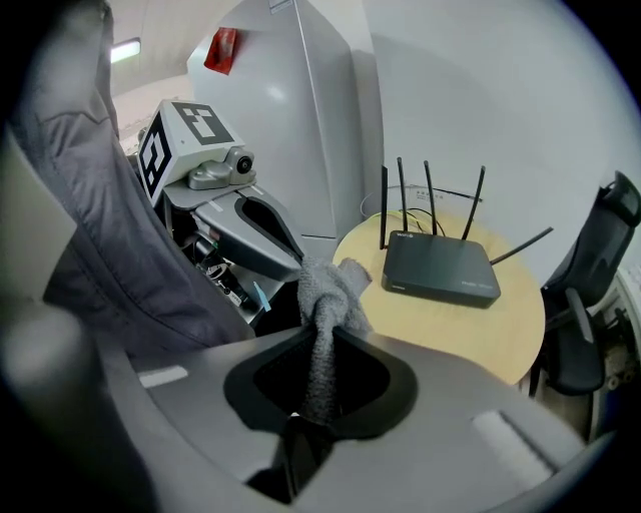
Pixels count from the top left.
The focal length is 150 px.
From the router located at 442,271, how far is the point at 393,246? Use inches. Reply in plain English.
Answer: Close to 4.7 inches.
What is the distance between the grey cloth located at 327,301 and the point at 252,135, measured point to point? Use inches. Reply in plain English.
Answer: Close to 22.3 inches.
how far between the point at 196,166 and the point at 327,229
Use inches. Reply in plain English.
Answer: Straight line: 17.5 inches.
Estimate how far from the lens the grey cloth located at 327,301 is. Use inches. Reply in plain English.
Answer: Somewhere near 4.2 inches.
